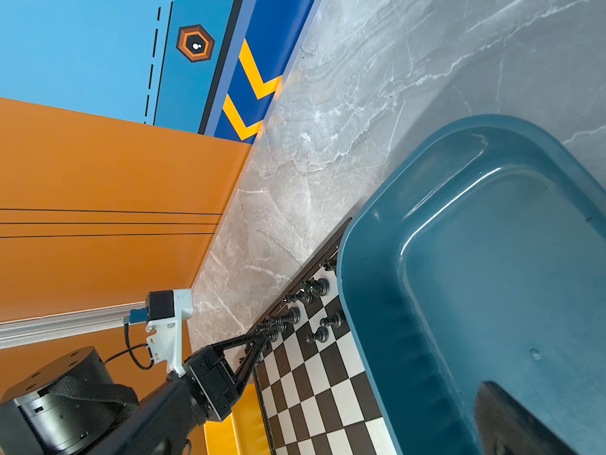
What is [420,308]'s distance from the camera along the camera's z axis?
234 mm

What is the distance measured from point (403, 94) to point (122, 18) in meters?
0.332

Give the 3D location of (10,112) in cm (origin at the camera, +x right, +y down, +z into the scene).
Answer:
(-36.1, -13.4, 40.3)

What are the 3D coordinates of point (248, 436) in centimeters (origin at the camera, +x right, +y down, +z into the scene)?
(-7.5, 27.7, 42.3)

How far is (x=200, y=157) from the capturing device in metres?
0.552

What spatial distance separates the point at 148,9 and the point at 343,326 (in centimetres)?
40.1

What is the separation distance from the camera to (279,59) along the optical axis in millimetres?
449

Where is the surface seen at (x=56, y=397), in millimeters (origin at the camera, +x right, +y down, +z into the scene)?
(-190, 125, 247)

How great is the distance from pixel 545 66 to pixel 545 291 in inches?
5.07

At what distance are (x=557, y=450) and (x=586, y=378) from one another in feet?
0.461

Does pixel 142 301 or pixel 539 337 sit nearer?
pixel 539 337

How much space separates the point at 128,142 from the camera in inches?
19.14

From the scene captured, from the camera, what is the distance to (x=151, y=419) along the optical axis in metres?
0.081

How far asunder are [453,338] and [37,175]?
597 mm

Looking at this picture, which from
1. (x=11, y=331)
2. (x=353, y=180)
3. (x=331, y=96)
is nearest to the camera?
(x=353, y=180)

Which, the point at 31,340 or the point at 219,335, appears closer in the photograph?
the point at 219,335

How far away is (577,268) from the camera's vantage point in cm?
15.2

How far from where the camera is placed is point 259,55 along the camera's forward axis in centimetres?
43.6

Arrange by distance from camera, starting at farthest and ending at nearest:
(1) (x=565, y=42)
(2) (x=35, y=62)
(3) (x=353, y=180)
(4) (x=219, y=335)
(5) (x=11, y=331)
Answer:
(5) (x=11, y=331)
(4) (x=219, y=335)
(2) (x=35, y=62)
(3) (x=353, y=180)
(1) (x=565, y=42)

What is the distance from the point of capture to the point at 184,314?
1.143 feet

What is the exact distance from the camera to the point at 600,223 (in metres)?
0.142

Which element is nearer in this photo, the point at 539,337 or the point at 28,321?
the point at 539,337

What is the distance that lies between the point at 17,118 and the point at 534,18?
22.06 inches
